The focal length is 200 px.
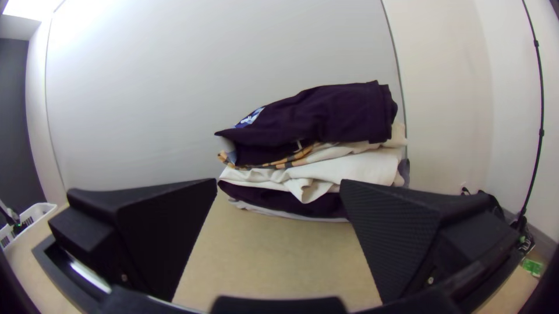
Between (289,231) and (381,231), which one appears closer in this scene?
(381,231)

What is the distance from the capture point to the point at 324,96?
0.318 meters

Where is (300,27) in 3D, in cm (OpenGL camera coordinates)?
(7.2, 36.8, -62.4)

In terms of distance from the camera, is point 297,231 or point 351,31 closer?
point 297,231

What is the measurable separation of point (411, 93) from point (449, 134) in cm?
22.9

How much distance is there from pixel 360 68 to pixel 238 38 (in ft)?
1.459

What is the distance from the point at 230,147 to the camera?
0.348m

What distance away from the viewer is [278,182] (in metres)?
0.325

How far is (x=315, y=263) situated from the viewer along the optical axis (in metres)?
0.218

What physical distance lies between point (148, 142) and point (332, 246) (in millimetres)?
712

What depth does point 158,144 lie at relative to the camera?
0.647 metres

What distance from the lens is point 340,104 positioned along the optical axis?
273mm

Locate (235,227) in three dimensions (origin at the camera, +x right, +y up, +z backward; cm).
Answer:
(-8.2, -17.3, -33.4)

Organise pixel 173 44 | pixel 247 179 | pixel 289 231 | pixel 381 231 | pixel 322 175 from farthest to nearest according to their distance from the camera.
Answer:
1. pixel 173 44
2. pixel 247 179
3. pixel 289 231
4. pixel 322 175
5. pixel 381 231

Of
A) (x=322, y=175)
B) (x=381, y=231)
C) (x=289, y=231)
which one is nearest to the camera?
(x=381, y=231)

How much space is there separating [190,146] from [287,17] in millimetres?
571

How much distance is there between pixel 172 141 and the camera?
651mm

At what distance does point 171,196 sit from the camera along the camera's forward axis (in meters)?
0.064

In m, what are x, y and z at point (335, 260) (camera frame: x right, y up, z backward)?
(0.072, -0.166, -0.216)

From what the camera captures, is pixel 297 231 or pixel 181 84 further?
pixel 181 84

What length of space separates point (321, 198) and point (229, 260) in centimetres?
16.8

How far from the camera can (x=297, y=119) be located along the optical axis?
0.981ft

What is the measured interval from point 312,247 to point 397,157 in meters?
0.176
